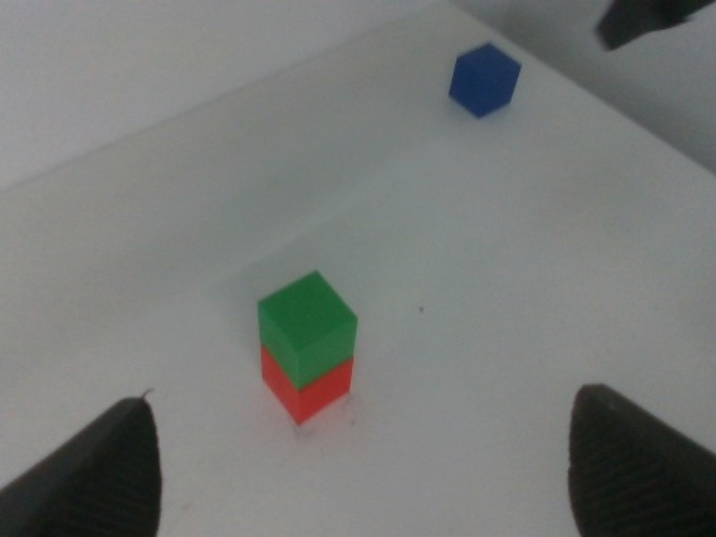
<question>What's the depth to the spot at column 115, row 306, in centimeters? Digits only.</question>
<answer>58.3</answer>
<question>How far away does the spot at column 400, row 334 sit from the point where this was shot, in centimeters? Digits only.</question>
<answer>57.8</answer>
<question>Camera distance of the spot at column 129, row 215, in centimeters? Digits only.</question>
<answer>65.4</answer>
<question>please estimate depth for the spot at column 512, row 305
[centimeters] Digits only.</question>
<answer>60.5</answer>
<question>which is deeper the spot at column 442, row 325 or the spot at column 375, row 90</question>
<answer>spot at column 375, row 90</answer>
